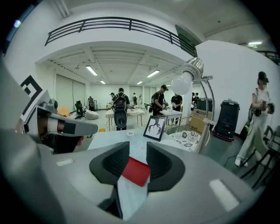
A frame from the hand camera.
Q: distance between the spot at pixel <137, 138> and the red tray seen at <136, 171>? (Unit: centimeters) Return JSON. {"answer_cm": 26.5}
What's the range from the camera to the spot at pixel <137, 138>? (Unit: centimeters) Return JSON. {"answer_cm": 49.3}
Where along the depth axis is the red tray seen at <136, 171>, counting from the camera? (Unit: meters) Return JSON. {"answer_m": 0.233}
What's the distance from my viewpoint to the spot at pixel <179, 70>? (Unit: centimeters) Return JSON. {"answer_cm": 251.1}
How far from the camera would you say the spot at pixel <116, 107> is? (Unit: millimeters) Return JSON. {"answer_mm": 1418}
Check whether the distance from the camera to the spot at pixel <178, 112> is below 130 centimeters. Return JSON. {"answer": false}
